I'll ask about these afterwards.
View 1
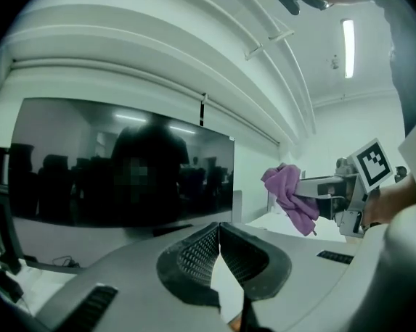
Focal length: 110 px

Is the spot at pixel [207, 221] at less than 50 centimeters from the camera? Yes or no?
yes

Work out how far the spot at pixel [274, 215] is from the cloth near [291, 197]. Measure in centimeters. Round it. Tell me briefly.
About 83 centimeters apart.

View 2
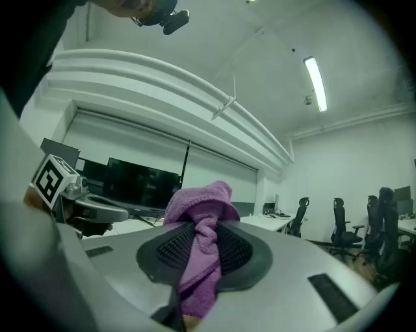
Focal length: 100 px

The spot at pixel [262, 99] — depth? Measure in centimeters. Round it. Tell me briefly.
170 centimeters from the camera.

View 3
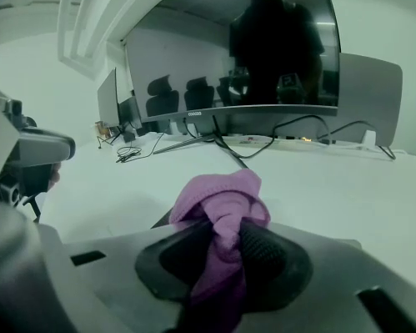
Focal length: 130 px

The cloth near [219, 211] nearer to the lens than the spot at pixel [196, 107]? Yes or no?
yes

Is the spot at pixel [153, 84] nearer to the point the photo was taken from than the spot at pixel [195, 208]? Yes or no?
no

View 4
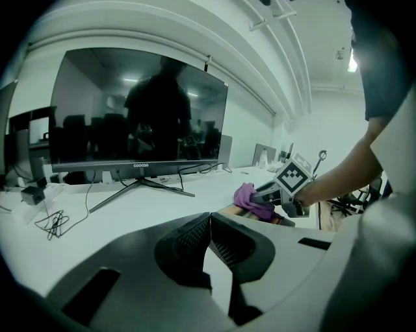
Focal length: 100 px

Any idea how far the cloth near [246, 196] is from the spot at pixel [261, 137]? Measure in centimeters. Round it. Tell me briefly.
~158 centimeters

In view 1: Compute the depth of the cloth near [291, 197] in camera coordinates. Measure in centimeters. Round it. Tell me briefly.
It's 16 centimeters away.

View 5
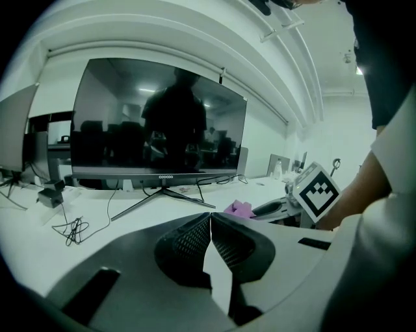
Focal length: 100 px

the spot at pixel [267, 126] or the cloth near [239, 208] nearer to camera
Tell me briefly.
The cloth near [239, 208], it seems.

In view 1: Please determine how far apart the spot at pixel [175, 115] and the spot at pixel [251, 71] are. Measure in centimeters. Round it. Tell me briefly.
That's roughly 91 centimeters.

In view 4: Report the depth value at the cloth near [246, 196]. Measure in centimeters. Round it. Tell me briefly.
The camera is 28 centimeters from the cloth near [246, 196].

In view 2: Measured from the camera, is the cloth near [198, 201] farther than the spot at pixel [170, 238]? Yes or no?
yes

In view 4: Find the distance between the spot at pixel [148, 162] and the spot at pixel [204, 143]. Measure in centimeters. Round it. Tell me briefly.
22 centimeters or so.

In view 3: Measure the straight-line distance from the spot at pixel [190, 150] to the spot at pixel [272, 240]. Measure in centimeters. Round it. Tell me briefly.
Straight line: 35 centimeters.

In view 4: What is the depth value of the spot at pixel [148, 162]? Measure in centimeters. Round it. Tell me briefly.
It's about 28 centimeters away.

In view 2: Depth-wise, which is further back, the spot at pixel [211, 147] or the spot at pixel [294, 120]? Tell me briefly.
the spot at pixel [294, 120]

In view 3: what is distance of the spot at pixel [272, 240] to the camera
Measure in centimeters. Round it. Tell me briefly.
Estimated at 6 centimeters.

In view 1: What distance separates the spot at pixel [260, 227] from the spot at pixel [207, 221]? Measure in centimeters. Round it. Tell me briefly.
The distance is about 51 centimeters.

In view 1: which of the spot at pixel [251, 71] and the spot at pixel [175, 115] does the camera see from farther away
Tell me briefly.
It's the spot at pixel [251, 71].

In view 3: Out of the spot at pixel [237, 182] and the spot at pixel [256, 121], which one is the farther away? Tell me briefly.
The more distant is the spot at pixel [256, 121].

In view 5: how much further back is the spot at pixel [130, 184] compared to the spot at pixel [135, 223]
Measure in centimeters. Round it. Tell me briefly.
by 14 centimeters

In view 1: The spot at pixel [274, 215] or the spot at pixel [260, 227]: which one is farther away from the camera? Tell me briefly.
The spot at pixel [274, 215] is deeper.

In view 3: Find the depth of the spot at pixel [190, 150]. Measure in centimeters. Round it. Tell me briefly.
About 38 centimeters from the camera.

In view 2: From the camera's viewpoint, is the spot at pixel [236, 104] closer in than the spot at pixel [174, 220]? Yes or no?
no

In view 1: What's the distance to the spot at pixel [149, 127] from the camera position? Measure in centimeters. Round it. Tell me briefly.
The spot at pixel [149, 127] sits about 22 centimeters away.

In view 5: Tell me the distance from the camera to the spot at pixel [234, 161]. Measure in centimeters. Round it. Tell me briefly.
Roughly 43 centimeters.

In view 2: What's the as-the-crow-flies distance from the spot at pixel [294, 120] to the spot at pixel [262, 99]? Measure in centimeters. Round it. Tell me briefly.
It comes to 114 centimeters.

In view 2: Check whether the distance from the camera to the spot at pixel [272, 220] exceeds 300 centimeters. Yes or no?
no

